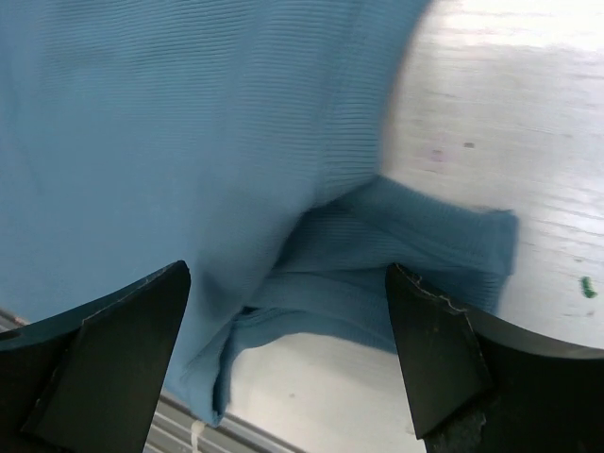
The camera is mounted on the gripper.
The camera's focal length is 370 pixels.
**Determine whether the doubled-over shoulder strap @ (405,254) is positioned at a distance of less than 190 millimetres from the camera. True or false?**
True

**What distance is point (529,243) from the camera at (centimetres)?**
13.0 centimetres, roughly.

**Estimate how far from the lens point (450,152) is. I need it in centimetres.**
It's roughly 13.1 centimetres from the lens.

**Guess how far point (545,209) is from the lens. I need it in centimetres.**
It's 12.4 centimetres away.

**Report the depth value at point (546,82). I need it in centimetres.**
Close to 11.2 centimetres.

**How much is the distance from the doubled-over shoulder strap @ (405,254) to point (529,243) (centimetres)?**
roughly 4.3 centimetres

